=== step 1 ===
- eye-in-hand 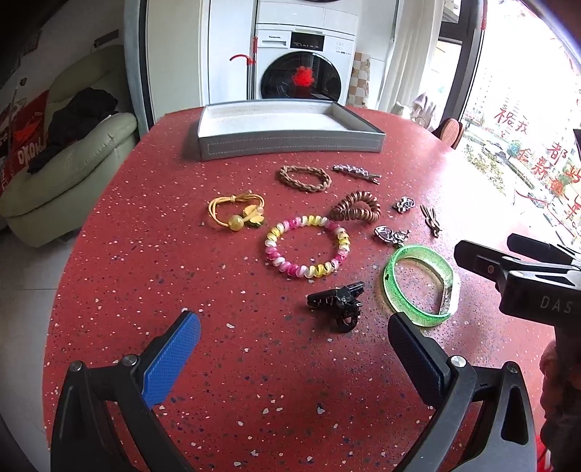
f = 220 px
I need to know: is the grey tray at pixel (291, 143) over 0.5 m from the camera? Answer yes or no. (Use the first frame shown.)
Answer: No.
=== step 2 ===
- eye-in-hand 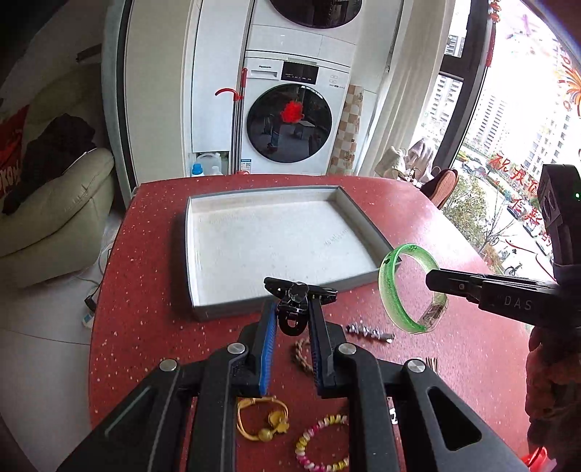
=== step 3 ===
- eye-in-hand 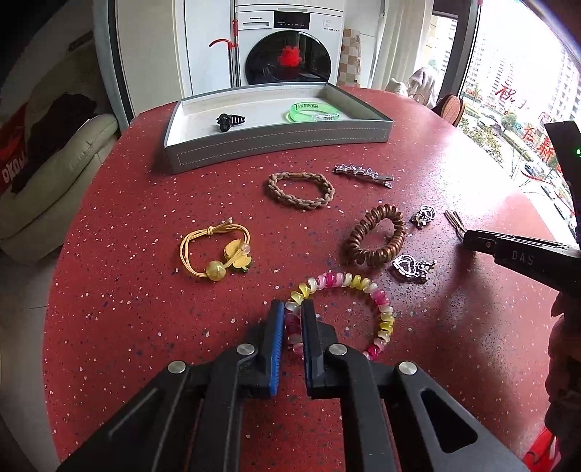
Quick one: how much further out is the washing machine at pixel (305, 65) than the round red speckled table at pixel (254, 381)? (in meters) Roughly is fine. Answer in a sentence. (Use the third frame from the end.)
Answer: The washing machine at pixel (305, 65) is 0.87 m farther back.
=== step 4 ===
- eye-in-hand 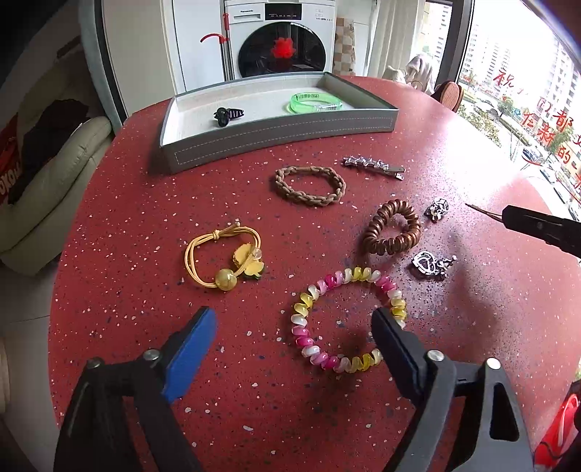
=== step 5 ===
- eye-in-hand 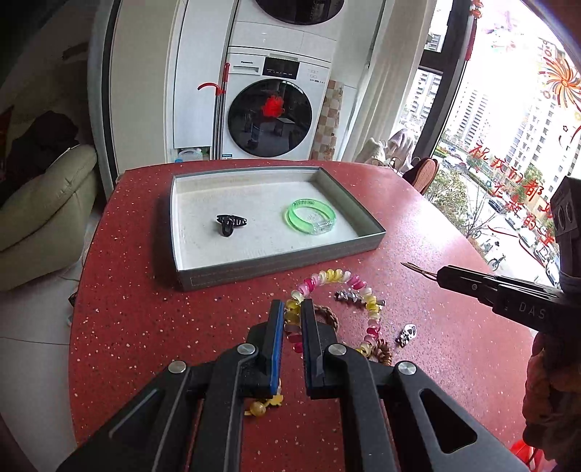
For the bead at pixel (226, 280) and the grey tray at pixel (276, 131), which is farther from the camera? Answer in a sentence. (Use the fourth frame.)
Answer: The grey tray sits farther back.
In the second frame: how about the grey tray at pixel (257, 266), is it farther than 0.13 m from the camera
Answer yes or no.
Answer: Yes.
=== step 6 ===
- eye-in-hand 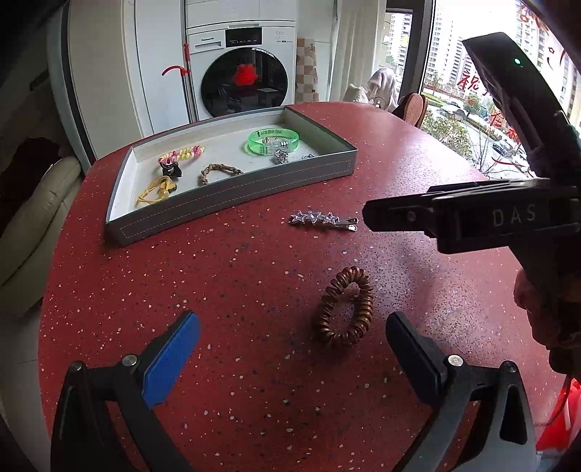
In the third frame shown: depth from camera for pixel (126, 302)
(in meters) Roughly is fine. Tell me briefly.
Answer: About 0.13 m.
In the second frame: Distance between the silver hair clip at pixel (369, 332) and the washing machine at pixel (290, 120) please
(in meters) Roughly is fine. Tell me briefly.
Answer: Best guess: 1.20 m.
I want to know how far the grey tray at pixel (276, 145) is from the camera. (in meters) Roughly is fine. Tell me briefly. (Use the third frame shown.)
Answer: Approximately 0.23 m.
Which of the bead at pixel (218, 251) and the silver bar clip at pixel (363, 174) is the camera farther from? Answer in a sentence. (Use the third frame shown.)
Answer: The silver bar clip is further.
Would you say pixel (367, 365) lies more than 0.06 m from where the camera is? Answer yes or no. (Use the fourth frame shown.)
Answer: Yes.
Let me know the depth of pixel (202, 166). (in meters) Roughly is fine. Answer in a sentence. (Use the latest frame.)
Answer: It's 0.27 m away.
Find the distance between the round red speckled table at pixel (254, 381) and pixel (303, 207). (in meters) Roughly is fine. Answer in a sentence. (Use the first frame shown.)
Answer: My estimate is 0.16 m.
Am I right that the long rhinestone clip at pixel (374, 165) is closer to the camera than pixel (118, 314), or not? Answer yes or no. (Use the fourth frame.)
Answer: No.
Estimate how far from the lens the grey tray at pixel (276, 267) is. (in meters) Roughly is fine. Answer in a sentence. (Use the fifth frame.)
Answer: It's roughly 0.26 m from the lens.
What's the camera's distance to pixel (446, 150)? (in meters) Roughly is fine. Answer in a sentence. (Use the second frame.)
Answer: Pixel (446, 150) sits about 0.95 m away.
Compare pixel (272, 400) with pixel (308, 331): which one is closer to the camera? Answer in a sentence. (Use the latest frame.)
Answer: Pixel (272, 400) is closer to the camera.
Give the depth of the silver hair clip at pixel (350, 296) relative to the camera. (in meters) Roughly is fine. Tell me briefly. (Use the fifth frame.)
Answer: Looks like 0.26 m.
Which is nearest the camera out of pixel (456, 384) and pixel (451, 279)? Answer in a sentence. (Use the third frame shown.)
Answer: Pixel (456, 384) is the nearer one.
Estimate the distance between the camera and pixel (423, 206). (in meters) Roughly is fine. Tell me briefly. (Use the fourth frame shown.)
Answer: Looks like 0.18 m.
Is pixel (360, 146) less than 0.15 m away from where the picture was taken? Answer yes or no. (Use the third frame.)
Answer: No.
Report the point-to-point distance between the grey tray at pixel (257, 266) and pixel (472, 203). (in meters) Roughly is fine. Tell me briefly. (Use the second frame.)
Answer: Somewhere around 4.94 m.
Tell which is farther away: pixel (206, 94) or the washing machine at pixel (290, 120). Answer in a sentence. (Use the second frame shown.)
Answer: The more distant is the washing machine at pixel (290, 120).
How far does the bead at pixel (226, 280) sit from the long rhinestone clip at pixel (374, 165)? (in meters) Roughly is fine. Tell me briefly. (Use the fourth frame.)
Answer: 0.17 m or so.
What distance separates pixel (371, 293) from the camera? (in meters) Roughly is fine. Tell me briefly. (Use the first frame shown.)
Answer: Depth: 0.16 m.
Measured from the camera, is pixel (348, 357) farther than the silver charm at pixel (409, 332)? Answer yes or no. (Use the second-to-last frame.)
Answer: No.
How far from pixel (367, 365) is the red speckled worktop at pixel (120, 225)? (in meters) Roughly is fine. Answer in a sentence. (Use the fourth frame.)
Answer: I get 0.23 m.
